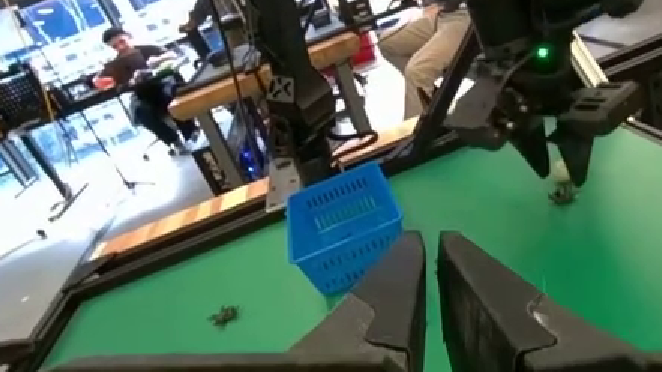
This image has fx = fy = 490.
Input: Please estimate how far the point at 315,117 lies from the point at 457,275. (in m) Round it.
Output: 0.55
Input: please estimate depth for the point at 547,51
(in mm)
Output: 401
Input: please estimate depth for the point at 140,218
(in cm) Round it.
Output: 299
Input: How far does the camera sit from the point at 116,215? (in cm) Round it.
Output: 320
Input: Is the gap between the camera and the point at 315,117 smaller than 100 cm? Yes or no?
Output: Yes
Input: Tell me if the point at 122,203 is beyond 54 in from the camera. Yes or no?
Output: Yes
